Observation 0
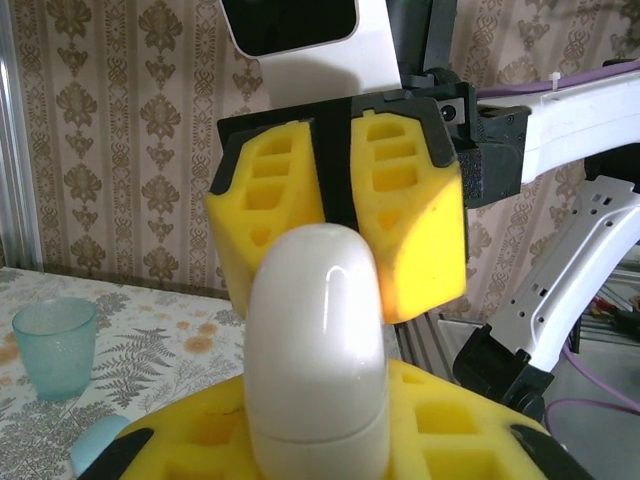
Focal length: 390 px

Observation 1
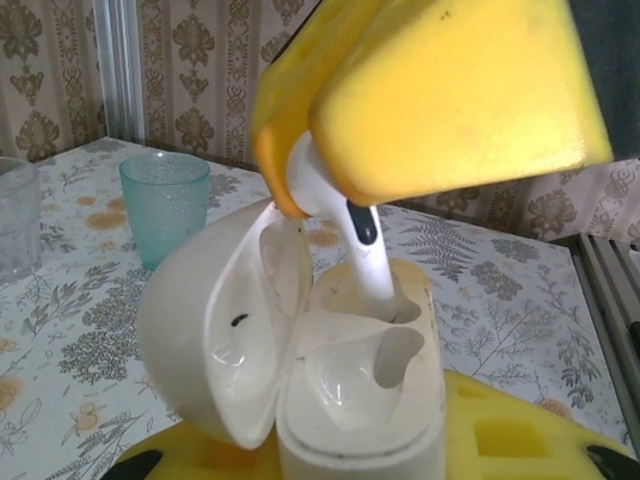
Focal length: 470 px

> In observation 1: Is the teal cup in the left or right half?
Left.
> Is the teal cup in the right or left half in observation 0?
Left.
